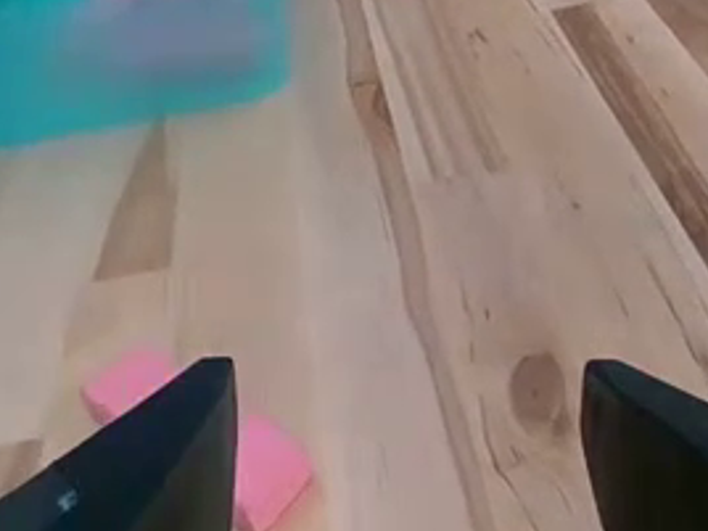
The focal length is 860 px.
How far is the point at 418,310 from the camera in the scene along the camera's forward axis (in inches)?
11.26

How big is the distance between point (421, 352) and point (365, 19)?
0.745 ft

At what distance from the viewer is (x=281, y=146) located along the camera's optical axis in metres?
0.37

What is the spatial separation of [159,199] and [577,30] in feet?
0.68

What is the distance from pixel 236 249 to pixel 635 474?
9.67 inches

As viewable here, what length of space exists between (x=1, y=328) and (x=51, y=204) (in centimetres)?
7.2

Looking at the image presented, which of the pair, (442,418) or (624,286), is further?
(624,286)

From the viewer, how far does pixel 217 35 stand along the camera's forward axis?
1.229 ft

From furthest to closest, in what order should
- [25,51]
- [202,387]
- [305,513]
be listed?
[25,51] → [305,513] → [202,387]

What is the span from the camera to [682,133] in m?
0.33

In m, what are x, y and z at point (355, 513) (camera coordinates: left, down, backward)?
(0.000, 0.068, -0.236)

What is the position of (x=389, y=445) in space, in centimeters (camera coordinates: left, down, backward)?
(-1.0, 5.2, -25.0)

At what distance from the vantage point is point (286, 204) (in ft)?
1.11

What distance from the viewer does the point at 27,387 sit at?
0.954ft

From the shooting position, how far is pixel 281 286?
306 millimetres

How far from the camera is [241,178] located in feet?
1.17

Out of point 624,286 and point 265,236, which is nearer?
point 624,286

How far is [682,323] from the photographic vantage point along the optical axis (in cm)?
26.4

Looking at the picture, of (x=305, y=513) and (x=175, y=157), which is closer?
(x=305, y=513)

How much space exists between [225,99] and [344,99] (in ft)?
0.18

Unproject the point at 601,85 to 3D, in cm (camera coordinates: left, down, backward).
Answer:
(-10.5, -7.6, -36.2)

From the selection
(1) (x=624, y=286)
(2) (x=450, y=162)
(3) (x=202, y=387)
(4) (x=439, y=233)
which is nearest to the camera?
(3) (x=202, y=387)

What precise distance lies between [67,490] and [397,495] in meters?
0.18
